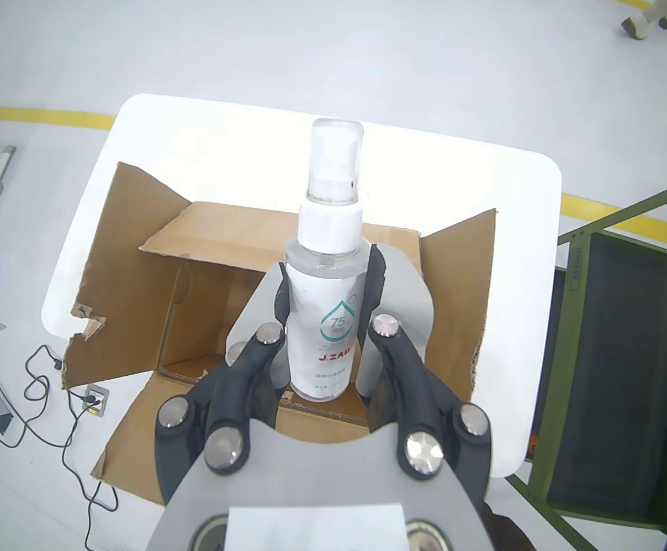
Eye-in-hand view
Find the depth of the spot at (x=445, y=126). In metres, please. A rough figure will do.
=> about 1.17 m
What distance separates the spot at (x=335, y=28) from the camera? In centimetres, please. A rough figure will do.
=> about 130 cm
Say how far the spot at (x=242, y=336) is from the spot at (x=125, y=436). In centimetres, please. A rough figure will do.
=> about 30 cm
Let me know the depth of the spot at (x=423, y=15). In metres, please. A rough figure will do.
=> about 1.27 m
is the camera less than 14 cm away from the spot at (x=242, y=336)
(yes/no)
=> yes
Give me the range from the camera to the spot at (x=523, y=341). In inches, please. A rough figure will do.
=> about 18 in
